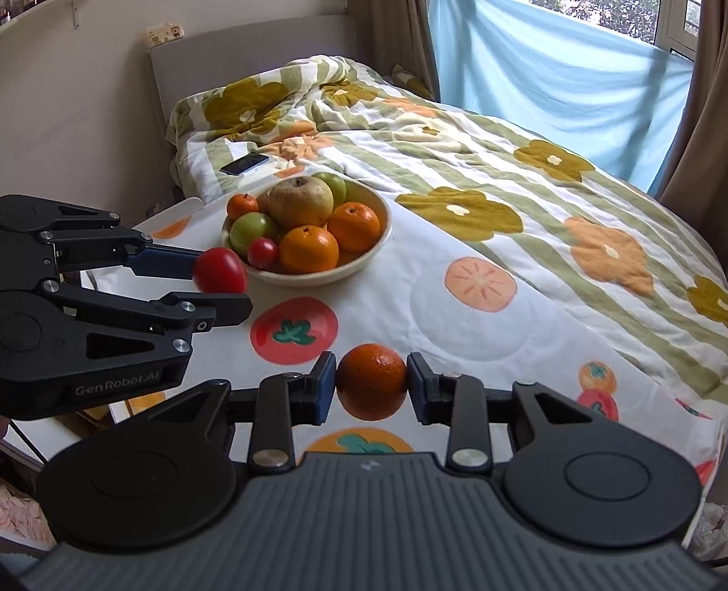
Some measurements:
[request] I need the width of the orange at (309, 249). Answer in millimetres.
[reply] approx. 59 millimetres
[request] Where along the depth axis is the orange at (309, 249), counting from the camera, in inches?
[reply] approx. 12.7 inches
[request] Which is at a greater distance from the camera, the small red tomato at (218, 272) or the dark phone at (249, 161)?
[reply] the dark phone
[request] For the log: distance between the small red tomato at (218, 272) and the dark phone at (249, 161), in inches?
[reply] approx. 35.8 inches
